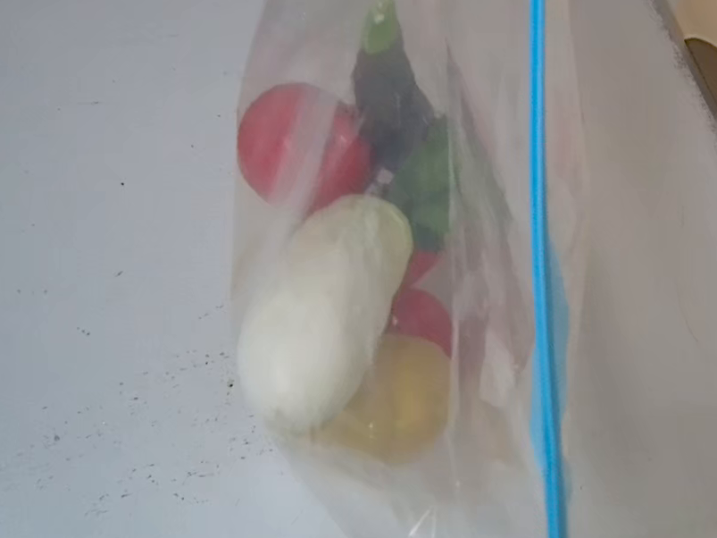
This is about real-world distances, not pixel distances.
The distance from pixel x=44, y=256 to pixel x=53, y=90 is 0.11 meters.
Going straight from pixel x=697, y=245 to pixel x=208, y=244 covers 0.39 meters.
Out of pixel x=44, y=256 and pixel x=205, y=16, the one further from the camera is pixel x=205, y=16.
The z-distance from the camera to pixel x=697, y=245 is 0.48 meters.
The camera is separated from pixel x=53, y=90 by 0.46 meters.
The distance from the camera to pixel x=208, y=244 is 0.43 meters.
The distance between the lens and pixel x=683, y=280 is 0.46 meters.
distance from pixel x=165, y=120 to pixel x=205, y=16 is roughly 0.09 meters
